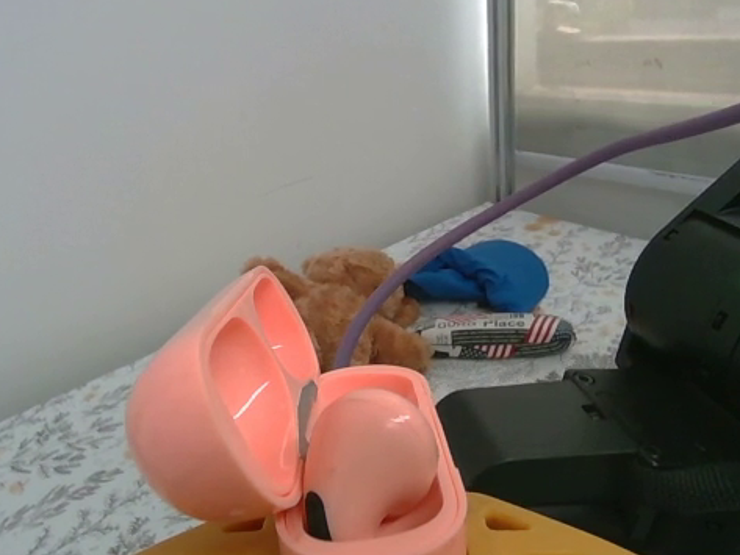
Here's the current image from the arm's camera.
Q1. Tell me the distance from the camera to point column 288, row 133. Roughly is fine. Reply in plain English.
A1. The depth of point column 288, row 133 is 813 millimetres.

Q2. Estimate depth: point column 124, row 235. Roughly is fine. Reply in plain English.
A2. Point column 124, row 235 sits 708 millimetres from the camera.

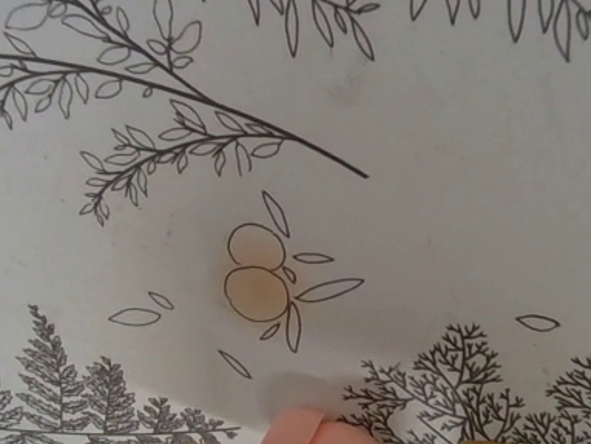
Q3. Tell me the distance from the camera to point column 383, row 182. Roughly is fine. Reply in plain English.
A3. The depth of point column 383, row 182 is 81 millimetres.

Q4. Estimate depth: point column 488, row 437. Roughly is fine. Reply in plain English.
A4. Point column 488, row 437 sits 92 millimetres from the camera.

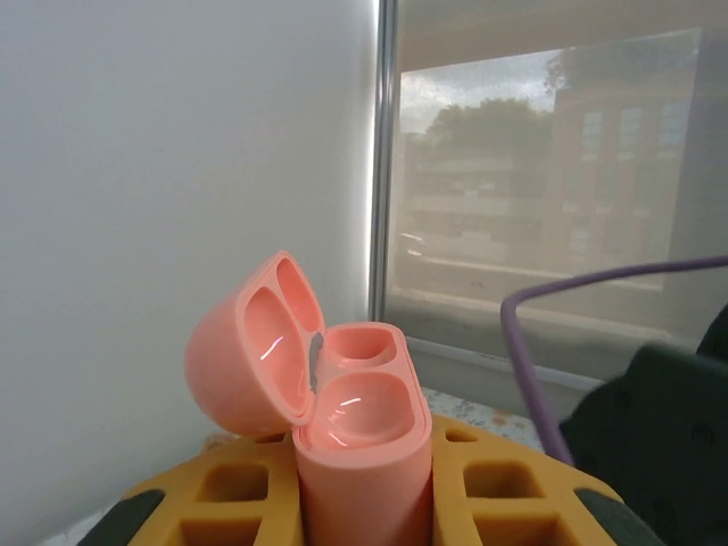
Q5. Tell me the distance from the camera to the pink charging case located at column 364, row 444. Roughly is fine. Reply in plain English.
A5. The depth of the pink charging case located at column 364, row 444 is 66 millimetres.

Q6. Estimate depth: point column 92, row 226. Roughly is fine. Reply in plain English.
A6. Point column 92, row 226 sits 554 millimetres from the camera.

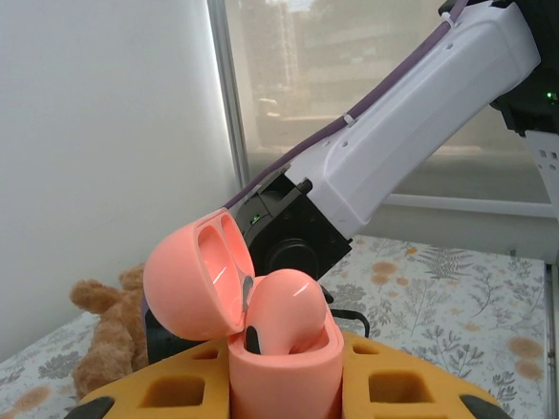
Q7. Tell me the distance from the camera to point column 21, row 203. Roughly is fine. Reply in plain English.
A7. The depth of point column 21, row 203 is 624 millimetres.

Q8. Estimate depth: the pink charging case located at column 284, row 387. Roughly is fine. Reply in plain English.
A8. The pink charging case located at column 284, row 387 sits 60 millimetres from the camera.

